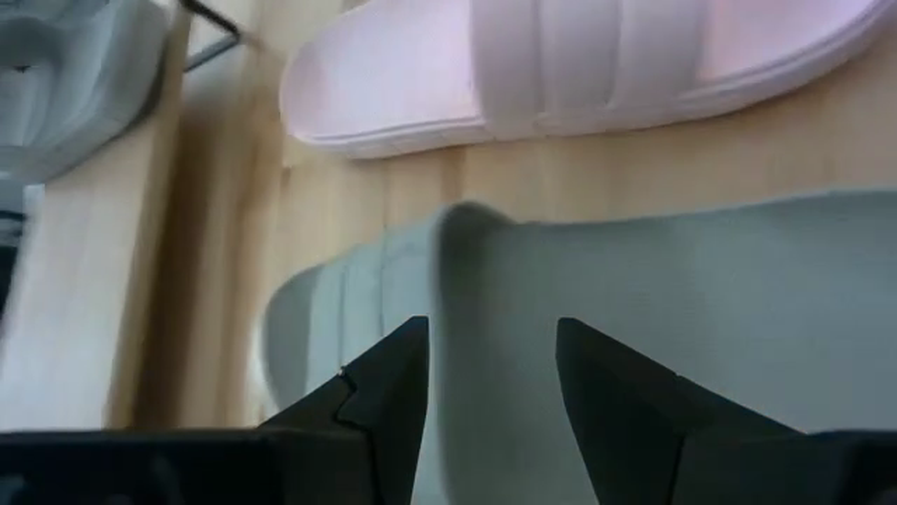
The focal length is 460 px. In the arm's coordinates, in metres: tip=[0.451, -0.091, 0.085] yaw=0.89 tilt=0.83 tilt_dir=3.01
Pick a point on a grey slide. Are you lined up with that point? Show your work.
Grey slide: at (746, 292)
Where the gripper would land, going straight down: (576, 363)
Gap right in the image ≈ 0.058 m
Gap up in the image ≈ 0.020 m
Image right, in the arm's axes = (cos(yaw), sin(yaw)) = (cos(0.89), sin(0.89)) = (0.629, 0.777)
Image up, in the arm's axes = (-sin(yaw), cos(yaw)) = (-0.777, 0.629)
Move = gap right · image right + gap up · image up = 0.058 · (0.629, 0.777) + 0.020 · (-0.777, 0.629) = (0.021, 0.058) m
Target = tip + move = (0.451, -0.091) + (0.021, 0.058) = (0.472, -0.033) m
Distance to move = √(0.021² + 0.058²) = 0.062 m
Lined up (within 0.02 m)? 0.062 ≥ 0.02, so no
